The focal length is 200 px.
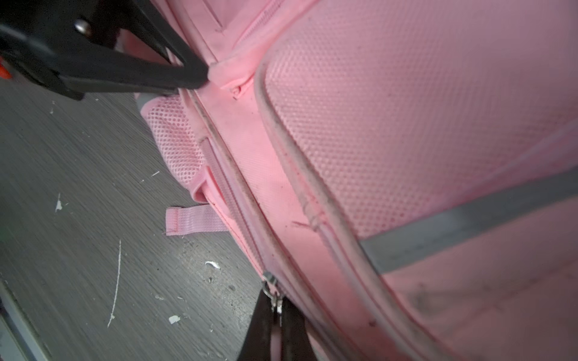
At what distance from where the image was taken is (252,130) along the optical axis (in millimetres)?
101

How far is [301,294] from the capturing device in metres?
0.081

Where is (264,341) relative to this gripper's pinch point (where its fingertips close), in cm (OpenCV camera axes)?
(-0.3, -0.4, -3.1)

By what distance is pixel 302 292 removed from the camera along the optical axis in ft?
0.266

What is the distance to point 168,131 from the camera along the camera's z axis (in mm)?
124

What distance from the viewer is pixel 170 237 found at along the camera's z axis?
206 millimetres

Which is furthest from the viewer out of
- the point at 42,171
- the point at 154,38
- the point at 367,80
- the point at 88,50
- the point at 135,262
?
the point at 42,171

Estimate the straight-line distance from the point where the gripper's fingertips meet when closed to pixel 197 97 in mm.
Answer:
111

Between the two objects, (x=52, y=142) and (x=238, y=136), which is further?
(x=52, y=142)

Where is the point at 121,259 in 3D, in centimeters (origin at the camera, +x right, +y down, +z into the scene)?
(-16.4, 7.7, 21.2)

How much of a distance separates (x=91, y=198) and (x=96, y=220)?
0.084 ft

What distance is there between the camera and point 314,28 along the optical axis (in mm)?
91

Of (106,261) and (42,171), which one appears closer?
(106,261)

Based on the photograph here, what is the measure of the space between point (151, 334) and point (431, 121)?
0.265 m

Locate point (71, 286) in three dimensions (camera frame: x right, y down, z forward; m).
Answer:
(-0.224, 0.106, 0.218)

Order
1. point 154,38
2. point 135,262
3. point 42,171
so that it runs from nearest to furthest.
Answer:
point 154,38
point 135,262
point 42,171

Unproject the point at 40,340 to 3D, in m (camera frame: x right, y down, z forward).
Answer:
(-0.254, 0.160, 0.214)

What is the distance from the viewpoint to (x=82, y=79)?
0.100m

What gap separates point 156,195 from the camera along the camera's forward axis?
21.6 centimetres

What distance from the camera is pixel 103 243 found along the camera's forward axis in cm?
21.9

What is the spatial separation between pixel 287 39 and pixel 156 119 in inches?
3.54

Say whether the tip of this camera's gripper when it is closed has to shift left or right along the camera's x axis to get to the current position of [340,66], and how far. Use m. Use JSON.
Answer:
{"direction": "right", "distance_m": 0.026}

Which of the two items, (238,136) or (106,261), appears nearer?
(238,136)

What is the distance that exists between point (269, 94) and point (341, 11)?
4.5 cm

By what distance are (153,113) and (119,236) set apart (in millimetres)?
161

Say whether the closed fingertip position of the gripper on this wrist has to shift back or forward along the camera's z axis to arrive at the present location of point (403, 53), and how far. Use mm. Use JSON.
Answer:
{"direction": "back", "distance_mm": 18}

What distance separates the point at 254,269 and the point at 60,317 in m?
0.219
